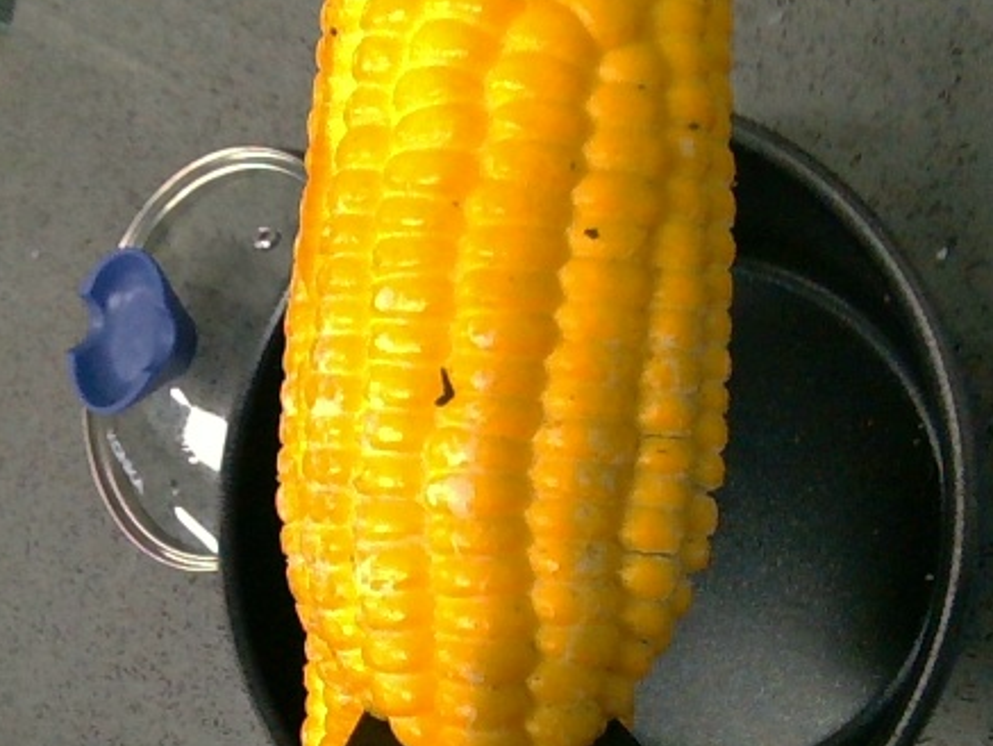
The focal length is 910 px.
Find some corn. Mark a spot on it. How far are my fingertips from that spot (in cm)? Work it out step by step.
Where the fingertips would meet: pixel (452, 694), depth ≈ 10.0 cm
Corn: pixel (503, 433), depth ≈ 8.0 cm
Ahead = object depth − fingertip depth = 8.0 − 10.0 = -2.0 cm
Right of the fingertips ≈ 0.3 cm
Down from the fingertips ≈ -2.8 cm
Total distance = √(ahead² + right² + down²) = √((-2.0)² + 0.3² + (-2.8)²) = 3.5 cm
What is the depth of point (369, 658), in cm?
8.4
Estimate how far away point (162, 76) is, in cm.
41.2
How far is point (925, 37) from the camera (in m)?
0.22
